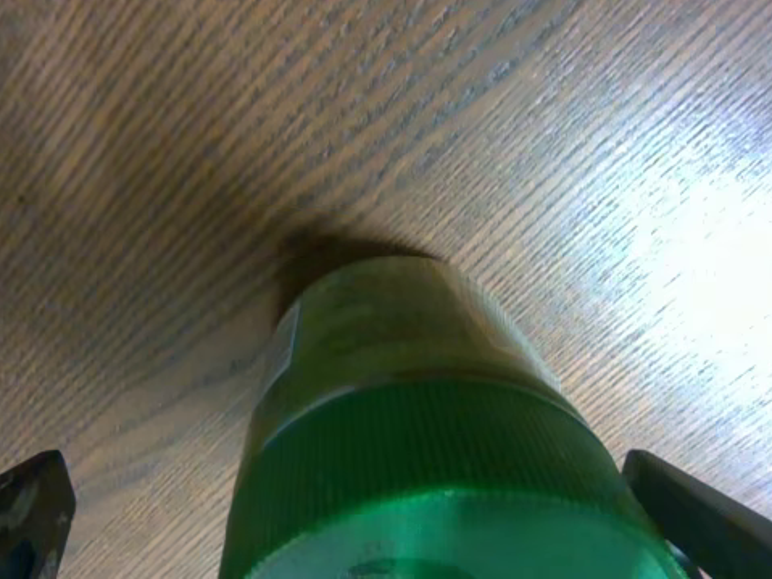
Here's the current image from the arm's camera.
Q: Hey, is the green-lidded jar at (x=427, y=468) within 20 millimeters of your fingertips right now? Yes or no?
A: No
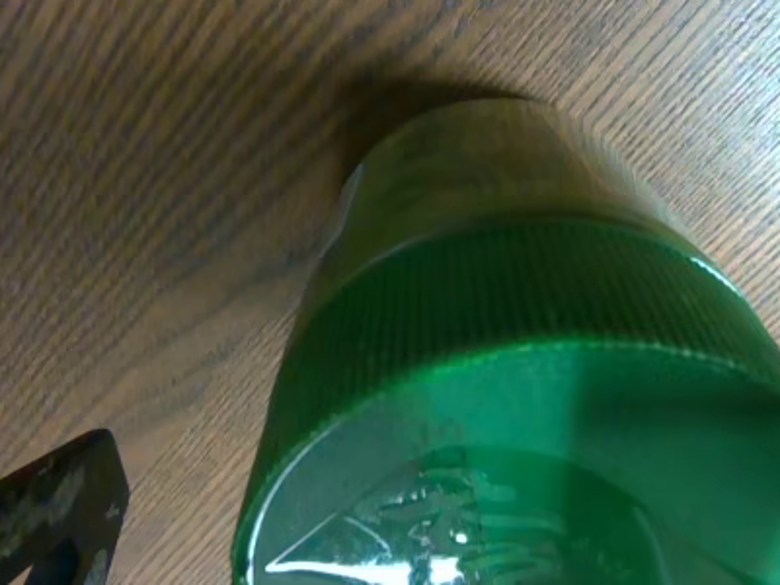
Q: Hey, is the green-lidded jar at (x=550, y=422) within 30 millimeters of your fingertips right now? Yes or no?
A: No
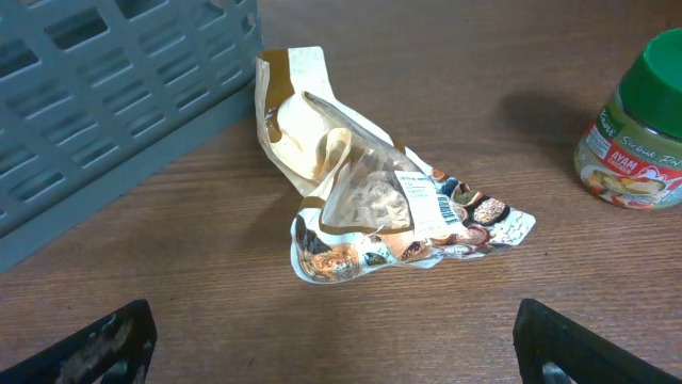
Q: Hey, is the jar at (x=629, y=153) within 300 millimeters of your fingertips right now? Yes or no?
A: Yes
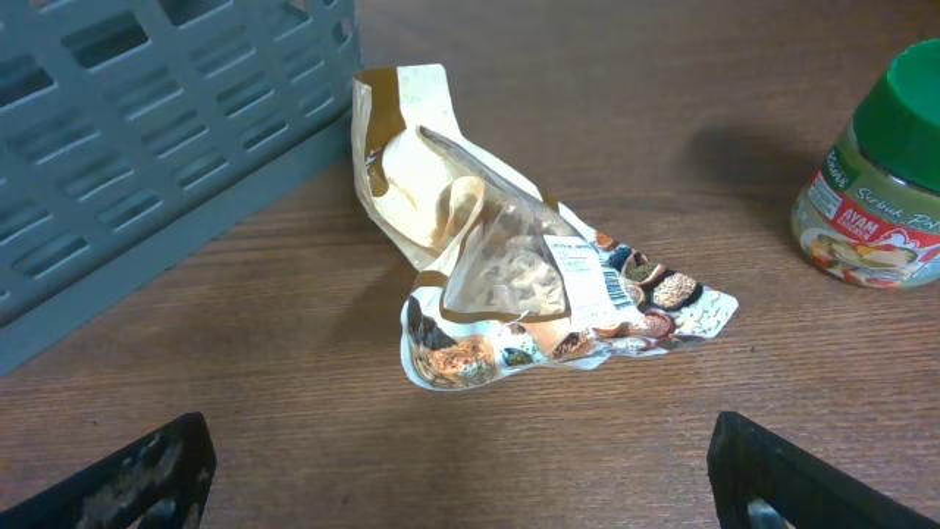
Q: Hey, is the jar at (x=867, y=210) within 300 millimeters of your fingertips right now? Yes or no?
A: Yes
